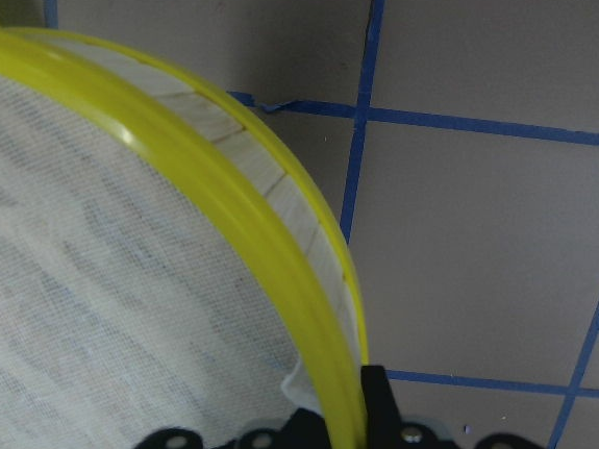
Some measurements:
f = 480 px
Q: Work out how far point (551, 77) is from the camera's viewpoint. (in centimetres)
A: The depth is 36.0 cm.
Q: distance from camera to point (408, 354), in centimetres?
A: The depth is 45.0 cm.
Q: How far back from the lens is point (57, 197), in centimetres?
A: It's roughly 14.9 cm from the lens.
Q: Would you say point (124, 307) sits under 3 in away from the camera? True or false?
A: False
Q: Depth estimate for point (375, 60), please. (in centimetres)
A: Roughly 36.1 cm from the viewpoint.
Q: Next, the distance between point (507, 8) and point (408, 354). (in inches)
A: ~11.8 in
